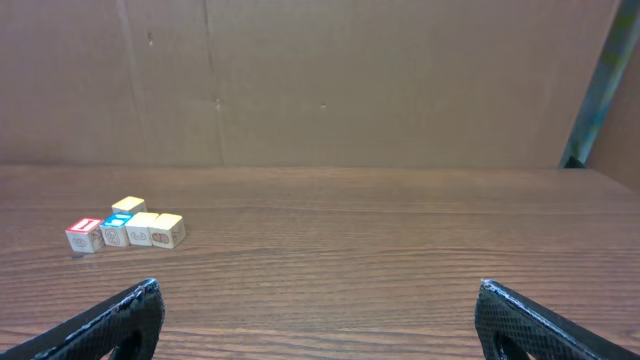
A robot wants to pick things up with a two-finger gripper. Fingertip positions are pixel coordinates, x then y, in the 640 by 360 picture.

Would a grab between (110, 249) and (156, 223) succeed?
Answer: Yes

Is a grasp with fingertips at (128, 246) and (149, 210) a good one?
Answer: Yes

